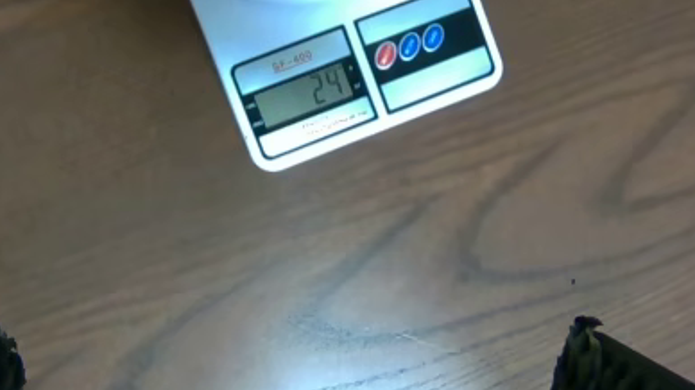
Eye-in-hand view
Question: Measure pixel (391, 86) to pixel (303, 83), straight line.
a) 0.049 meters b) 0.105 meters
Answer: a) 0.049 meters

Question: What's the depth of pixel (498, 27) in this frame?
a) 0.645 meters b) 0.104 meters c) 0.350 meters d) 0.190 meters
Answer: c) 0.350 meters

Question: Quick one: depth of pixel (303, 83)?
a) 0.315 meters b) 0.480 meters c) 0.730 meters
Answer: a) 0.315 meters

